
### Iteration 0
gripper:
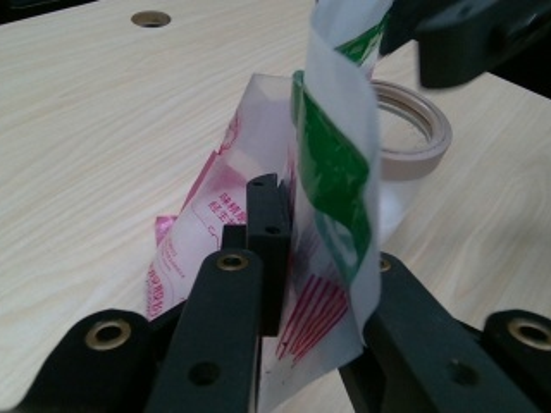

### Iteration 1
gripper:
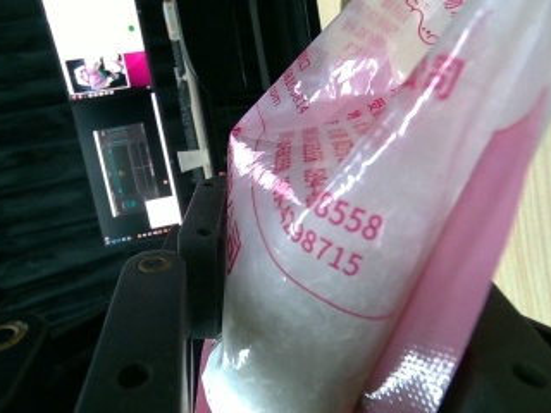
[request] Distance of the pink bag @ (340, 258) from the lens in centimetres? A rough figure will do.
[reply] 6 centimetres.
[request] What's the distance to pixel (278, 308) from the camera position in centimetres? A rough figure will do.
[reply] 7 centimetres.
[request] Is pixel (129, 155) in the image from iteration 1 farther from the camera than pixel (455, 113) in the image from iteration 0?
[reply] Yep.
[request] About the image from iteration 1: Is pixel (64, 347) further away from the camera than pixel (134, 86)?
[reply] Nope.
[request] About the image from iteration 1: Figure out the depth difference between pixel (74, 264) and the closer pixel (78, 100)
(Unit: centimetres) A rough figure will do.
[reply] 55 centimetres.
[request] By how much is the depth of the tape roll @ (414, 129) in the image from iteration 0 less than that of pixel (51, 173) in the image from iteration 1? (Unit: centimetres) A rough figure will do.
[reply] 191 centimetres.
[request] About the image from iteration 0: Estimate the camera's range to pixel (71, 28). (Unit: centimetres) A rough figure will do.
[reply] 43 centimetres.
